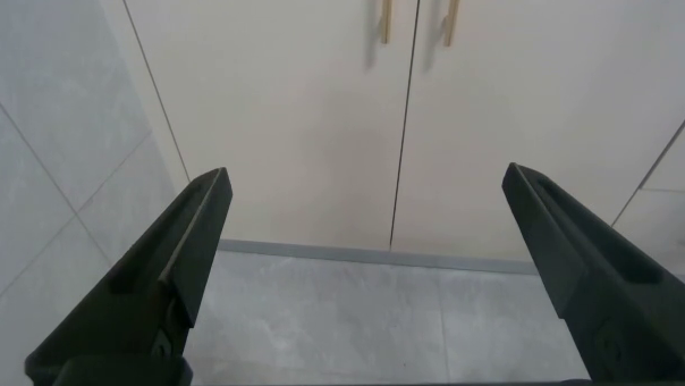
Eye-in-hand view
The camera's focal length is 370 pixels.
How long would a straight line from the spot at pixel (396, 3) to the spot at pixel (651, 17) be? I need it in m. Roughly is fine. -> ~0.32 m
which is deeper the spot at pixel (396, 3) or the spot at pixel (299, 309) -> the spot at pixel (299, 309)
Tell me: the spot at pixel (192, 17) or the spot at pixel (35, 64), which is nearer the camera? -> the spot at pixel (35, 64)
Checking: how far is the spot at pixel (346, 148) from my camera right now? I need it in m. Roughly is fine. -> ~0.63 m
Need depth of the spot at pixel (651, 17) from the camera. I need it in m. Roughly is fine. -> ~0.46 m
